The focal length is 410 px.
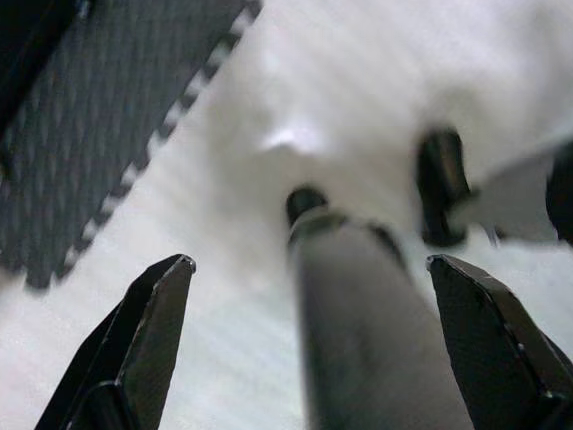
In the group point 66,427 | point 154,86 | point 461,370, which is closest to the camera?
point 66,427

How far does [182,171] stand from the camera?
23.93 inches

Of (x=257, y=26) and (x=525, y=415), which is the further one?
(x=257, y=26)

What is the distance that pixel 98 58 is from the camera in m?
0.55

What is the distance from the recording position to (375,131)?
61.5cm

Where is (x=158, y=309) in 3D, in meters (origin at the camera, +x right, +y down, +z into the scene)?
(-0.027, 0.020, 0.085)

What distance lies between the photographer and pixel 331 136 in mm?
612

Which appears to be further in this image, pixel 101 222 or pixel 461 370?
pixel 101 222

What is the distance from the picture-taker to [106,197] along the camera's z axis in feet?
1.96

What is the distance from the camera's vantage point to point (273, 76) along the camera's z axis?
1.925ft

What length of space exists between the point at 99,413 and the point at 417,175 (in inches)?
23.75

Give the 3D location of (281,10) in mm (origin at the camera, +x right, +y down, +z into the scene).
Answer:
(-7, -289, 566)

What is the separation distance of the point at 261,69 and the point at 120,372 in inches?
22.32

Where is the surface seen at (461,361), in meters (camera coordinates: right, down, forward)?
(0.041, 0.034, 0.096)

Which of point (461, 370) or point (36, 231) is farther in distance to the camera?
point (36, 231)

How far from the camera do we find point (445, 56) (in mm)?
593

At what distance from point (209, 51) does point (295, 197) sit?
239 mm

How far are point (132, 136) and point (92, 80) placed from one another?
0.299ft

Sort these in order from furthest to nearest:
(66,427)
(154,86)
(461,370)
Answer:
(154,86), (461,370), (66,427)

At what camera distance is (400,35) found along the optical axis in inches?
22.90

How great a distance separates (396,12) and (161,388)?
0.61m

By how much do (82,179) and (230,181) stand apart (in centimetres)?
21.5

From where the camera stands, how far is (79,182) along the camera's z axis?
590 mm
